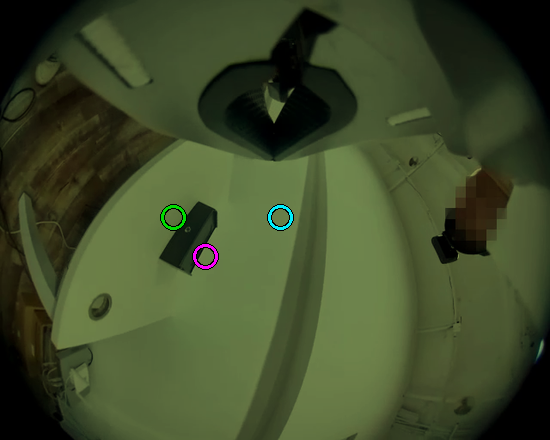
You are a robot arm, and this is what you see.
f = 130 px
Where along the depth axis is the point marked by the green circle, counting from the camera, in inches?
12.5 in
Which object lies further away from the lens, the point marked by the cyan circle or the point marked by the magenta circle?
the point marked by the cyan circle
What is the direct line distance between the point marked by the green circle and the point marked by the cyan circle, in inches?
28.0 in
